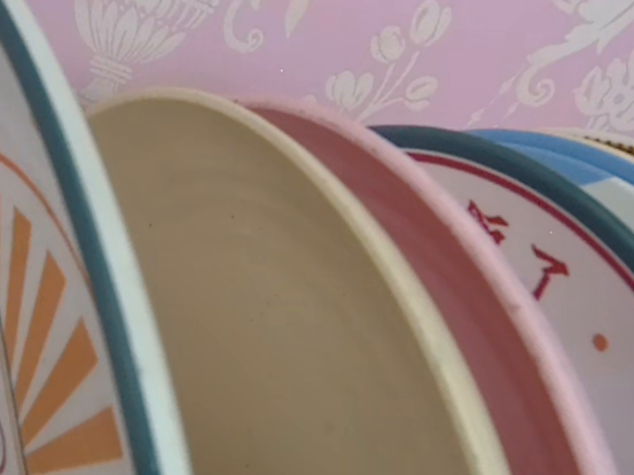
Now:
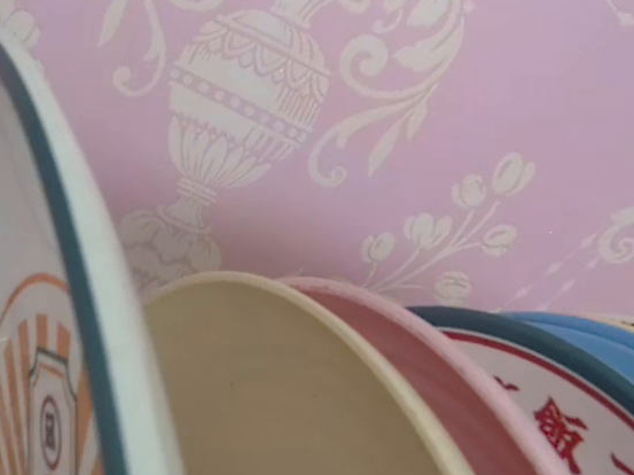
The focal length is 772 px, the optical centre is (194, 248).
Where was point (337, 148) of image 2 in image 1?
[252, 9]
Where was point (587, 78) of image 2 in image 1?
out of view
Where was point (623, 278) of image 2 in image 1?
[542, 120]
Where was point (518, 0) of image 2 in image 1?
out of view
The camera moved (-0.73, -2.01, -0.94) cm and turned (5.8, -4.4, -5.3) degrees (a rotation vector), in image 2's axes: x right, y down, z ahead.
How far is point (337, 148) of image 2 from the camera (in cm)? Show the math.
In image 1: (252, 9)
Lens distortion: small, but non-square pixels can throw off triangulation
Depth ≈ 42.3 cm
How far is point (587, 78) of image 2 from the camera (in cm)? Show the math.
In image 1: out of view, so can't triangulate
Depth ≈ 39.6 cm
